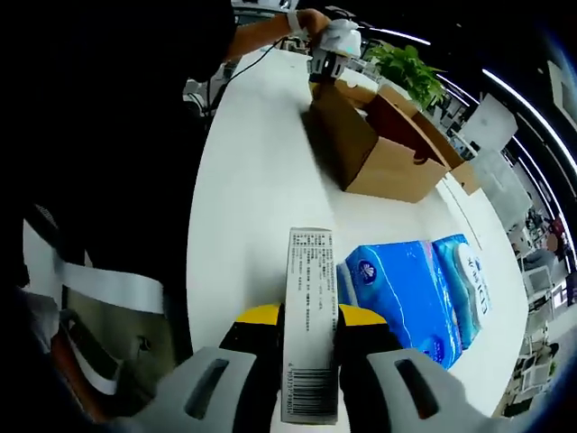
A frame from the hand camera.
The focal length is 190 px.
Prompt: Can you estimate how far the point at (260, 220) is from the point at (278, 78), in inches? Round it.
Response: approx 22 inches

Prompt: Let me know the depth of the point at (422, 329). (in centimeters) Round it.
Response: It's 10 centimeters away.

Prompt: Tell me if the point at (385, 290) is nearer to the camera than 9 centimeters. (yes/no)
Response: No

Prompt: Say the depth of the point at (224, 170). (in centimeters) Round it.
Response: Maybe 21 centimeters.

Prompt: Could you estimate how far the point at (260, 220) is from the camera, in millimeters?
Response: Roughly 190 millimeters from the viewpoint.

